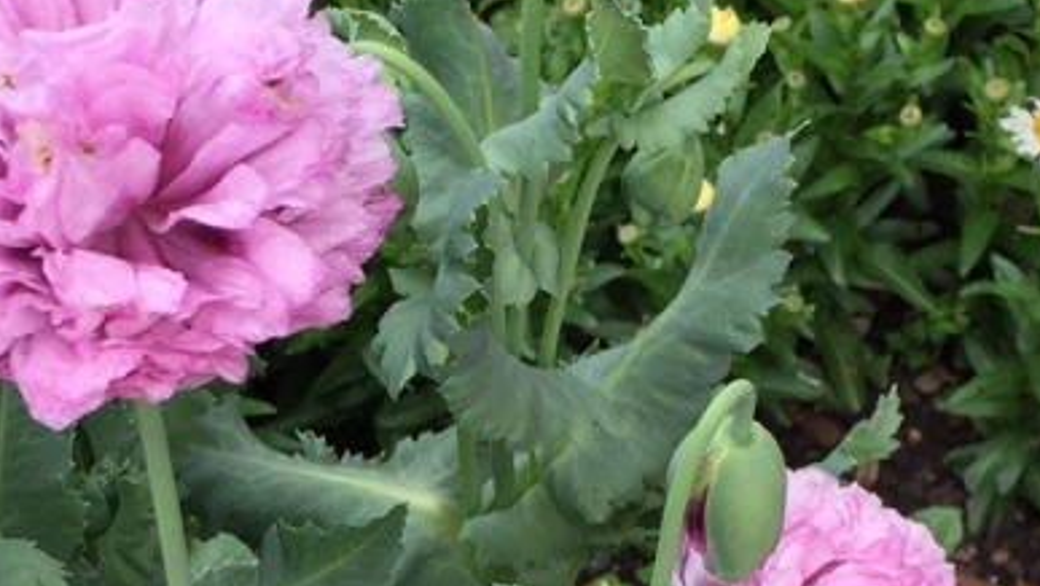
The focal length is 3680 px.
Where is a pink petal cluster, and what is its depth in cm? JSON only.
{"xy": [90, 138], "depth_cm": 57.0}
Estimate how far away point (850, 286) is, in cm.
126.9
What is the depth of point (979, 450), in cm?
124.4
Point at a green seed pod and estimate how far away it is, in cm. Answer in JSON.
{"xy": [745, 504], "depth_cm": 64.2}
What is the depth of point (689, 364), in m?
0.763
